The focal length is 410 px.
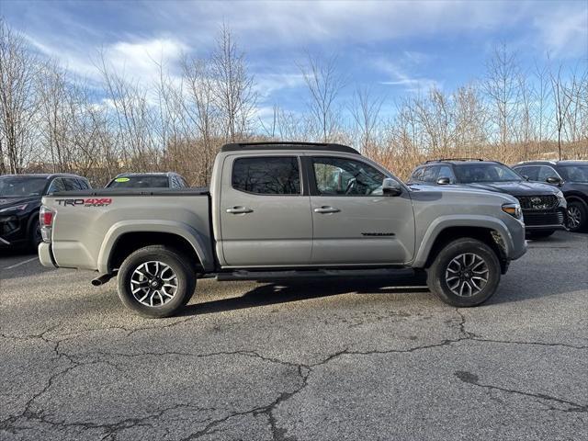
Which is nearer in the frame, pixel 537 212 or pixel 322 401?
pixel 322 401

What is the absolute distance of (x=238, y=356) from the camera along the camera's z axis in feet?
12.4

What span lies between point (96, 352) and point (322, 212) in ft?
9.05

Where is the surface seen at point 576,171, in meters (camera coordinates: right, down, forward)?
(7.64, -1.33, 11.02)

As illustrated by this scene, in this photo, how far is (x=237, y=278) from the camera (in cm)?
482

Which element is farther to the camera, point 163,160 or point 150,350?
point 163,160

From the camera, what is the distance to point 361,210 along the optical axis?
4.88 meters

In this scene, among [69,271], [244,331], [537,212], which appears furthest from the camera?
[537,212]

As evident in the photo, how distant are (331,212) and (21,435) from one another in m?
3.45

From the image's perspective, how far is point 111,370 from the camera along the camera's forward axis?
3.54 m

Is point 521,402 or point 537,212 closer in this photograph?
point 521,402

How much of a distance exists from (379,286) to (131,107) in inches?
622

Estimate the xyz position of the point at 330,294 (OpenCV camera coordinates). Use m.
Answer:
(0.50, 1.02, 5.63)

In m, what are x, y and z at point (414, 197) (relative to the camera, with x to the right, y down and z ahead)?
(1.48, -0.28, 4.98)

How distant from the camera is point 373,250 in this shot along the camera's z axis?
4953mm

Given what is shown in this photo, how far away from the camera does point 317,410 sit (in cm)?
290

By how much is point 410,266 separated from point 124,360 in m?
3.36

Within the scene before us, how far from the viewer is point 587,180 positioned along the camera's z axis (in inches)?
422

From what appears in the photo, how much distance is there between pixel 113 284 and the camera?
20.6ft

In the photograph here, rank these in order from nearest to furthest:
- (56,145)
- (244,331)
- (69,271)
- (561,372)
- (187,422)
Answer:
(187,422) → (561,372) → (244,331) → (69,271) → (56,145)

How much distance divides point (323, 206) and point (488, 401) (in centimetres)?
261

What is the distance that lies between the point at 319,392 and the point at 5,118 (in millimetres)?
18219

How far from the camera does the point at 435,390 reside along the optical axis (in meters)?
3.13
